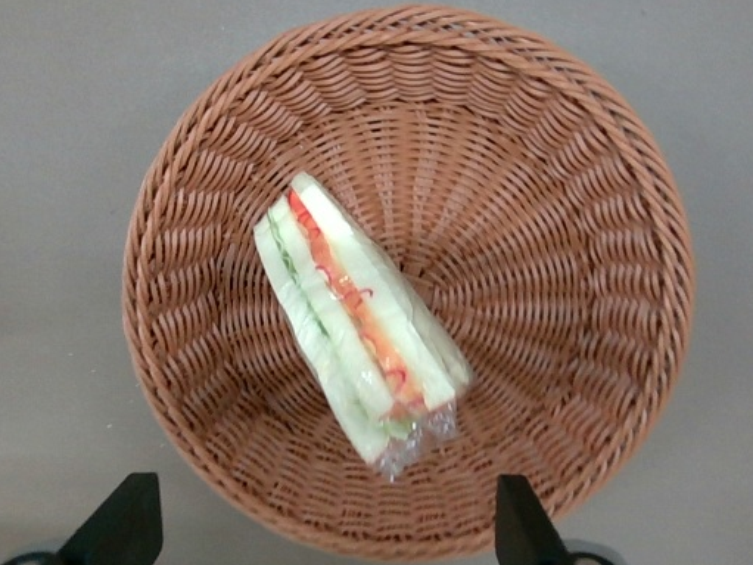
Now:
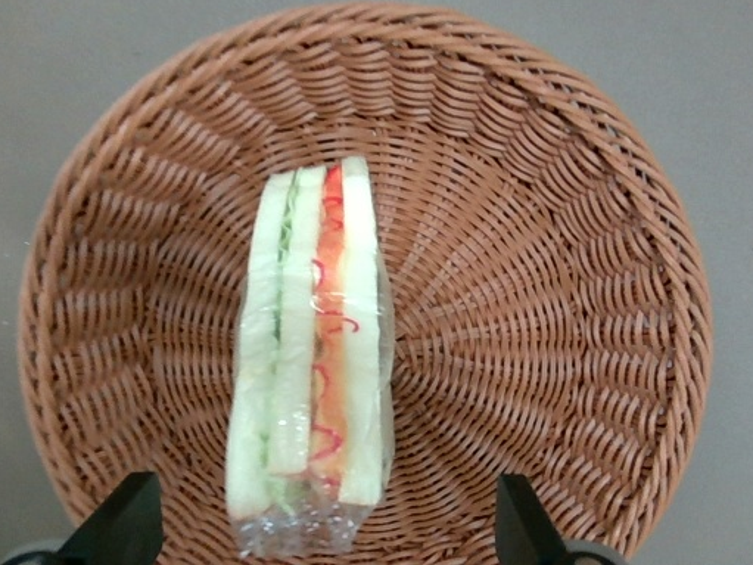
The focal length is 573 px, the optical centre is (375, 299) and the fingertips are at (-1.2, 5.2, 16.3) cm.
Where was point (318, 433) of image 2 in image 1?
[389, 376]
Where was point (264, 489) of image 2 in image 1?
[378, 433]
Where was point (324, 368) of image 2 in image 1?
[367, 333]
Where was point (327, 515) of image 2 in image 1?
[426, 422]
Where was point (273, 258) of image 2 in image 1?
[290, 284]
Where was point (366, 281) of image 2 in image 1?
[357, 256]
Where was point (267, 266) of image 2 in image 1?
[289, 292]
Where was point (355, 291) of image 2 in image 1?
[354, 268]
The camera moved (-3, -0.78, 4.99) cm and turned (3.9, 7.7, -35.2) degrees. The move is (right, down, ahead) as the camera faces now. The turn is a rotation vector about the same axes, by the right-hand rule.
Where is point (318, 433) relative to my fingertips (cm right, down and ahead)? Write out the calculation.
In image 1: (389, 376)
Lens distortion: small
Without the rotation = (389, 376) rotated by (-3.9, -7.7, 35.2) degrees = (256, 385)
Disparity in x = 256 - 318 = -62 px
Pixels from centre = 256 - 375 = -119 px
Depth = (focal length · move right - pixels from centre · move ahead) / disparity = (573 · (-3) - (-119) · 4.99) / (-62) = (-1719 - (-593.81)) / (-62) = -1125.19 / (-62) = 18.1 cm
Right of the camera = (x - centre x) · depth / focal length = (318 - 375) · 18.1 / 573 = -1.8 cm
Down from the camera = (y - centre y) · depth / focal length = (433 - 299) · 18.1 / 573 = 4.2 cm
Offset = (right, down, depth) - fingertips = (-1.8, 4.2, 18.1) - (-1.2, 5.2, 16.3) = (-0.6, -1.0, 1.8) cm
Would closing now pinch that exact spot? no
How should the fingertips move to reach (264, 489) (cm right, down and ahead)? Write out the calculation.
In image 1: (378, 433)
Lens distortion: small
Without the rotation = (378, 433) rotated by (-3.9, -7.7, 35.2) degrees = (212, 428)
Disparity in y = 428 - 489 = -61 px
Pixels from centre = 428 - 299 = 129 px
Depth = (focal length · move down - pixels from centre · move ahead) / disparity = (573 · (-0.78) - 129 · 4.99) / (-61) = (-446.94 - 643.71) / (-61) = -1090.65 / (-61) = 17.9 cm
Right of the camera = (x - centre x) · depth / focal length = (264 - 375) · 17.9 / 573 = -3.5 cm
Down from the camera = (y - centre y) · depth / focal length = (489 - 299) · 17.9 / 573 = 5.9 cm
Offset = (right, down, depth) - fingertips = (-3.5, 5.9, 17.9) - (-1.2, 5.2, 16.3) = (-2.3, 0.7, 1.6) cm
Would closing now pinch that exact spot? maybe
